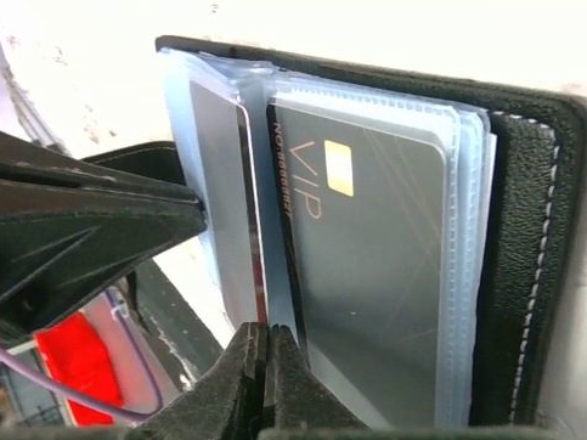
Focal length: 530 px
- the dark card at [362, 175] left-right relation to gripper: right
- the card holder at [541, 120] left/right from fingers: 4.2 cm right
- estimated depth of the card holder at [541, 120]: 7.7 cm
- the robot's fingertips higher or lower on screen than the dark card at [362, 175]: lower
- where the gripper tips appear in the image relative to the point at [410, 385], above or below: above
